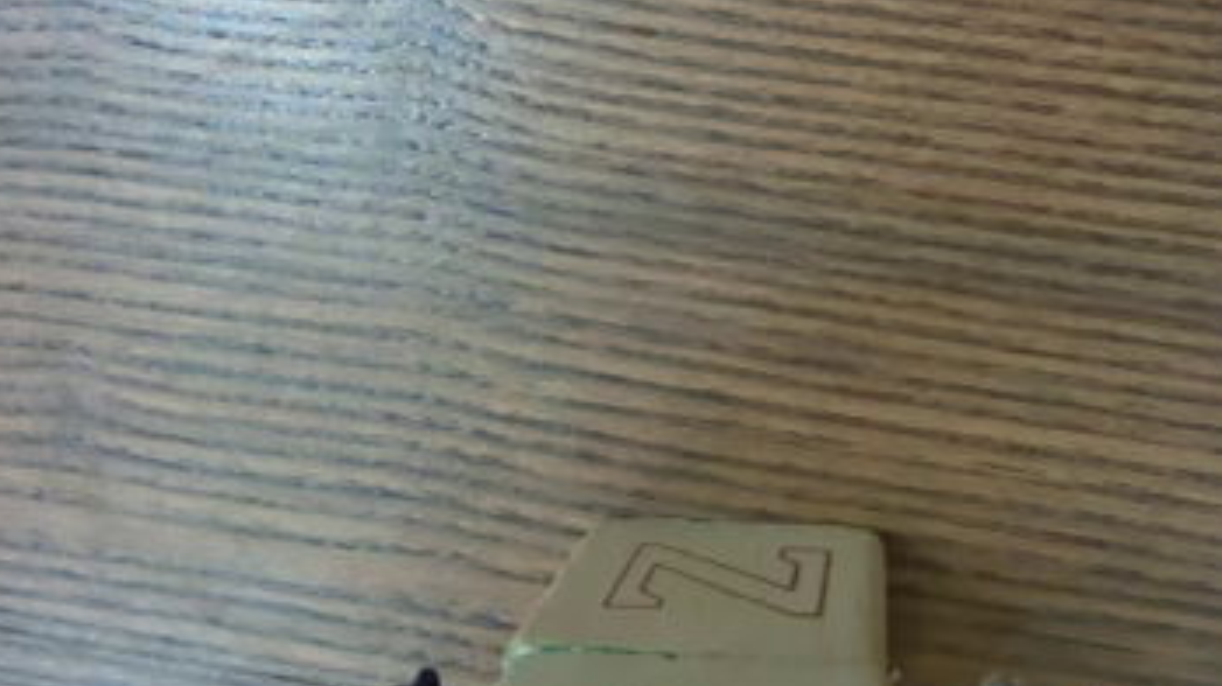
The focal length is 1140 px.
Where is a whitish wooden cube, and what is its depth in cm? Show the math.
Location: (684, 589)
Opposite edges: (553, 586), (882, 599)
Span in the image = √((882 − 553)² + (599 − 586)²) = 329 px
Real span ≈ 2.9 cm
Distance from the camera = focal length × real span ÷ span in the image = 1140 × 2.9 ÷ 329 = 10.0 cm
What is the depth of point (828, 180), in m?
0.112
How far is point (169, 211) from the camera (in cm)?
11.9
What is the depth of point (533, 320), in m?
0.117
